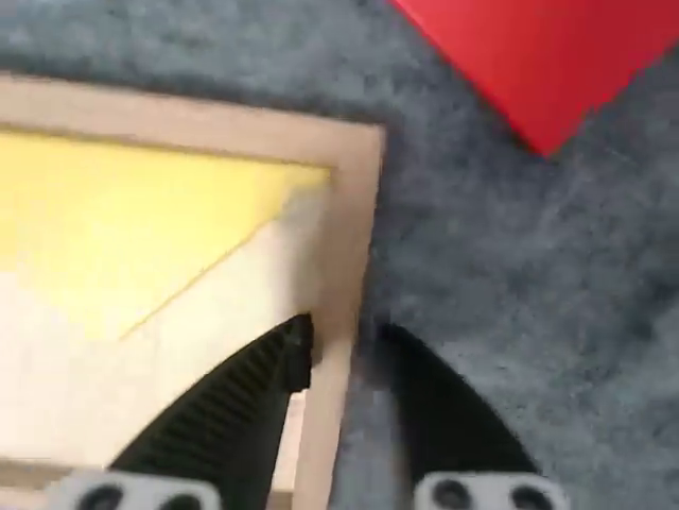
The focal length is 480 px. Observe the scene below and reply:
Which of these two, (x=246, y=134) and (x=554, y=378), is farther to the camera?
(x=554, y=378)

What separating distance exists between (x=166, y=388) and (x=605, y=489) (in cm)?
12.7

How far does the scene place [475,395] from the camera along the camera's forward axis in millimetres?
98

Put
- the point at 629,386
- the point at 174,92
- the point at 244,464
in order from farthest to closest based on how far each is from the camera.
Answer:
the point at 629,386, the point at 174,92, the point at 244,464

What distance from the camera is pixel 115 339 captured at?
0.12 metres

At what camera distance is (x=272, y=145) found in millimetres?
98

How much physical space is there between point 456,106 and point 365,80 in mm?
20

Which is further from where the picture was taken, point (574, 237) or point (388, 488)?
point (388, 488)

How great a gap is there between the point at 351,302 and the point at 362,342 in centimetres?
1.7

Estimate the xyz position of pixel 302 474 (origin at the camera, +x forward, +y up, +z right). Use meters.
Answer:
(0.131, -0.060, -0.013)

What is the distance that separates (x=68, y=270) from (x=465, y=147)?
0.313ft

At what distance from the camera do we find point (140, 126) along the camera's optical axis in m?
0.10

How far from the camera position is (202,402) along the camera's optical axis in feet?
0.30

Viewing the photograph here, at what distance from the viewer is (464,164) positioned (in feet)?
0.35

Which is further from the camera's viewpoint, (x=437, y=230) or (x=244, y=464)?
(x=437, y=230)

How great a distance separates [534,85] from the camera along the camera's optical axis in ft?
0.31

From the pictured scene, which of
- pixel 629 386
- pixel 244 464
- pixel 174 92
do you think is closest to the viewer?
pixel 244 464

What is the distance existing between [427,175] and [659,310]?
0.07 meters

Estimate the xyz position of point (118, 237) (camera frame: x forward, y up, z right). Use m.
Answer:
(0.109, 0.004, -0.053)

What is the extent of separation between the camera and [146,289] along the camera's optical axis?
11.4 cm

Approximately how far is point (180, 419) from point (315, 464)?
5.4 cm

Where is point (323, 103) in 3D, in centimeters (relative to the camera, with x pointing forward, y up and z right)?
(10.2, 3.2, -0.6)

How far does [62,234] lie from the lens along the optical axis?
0.358 feet
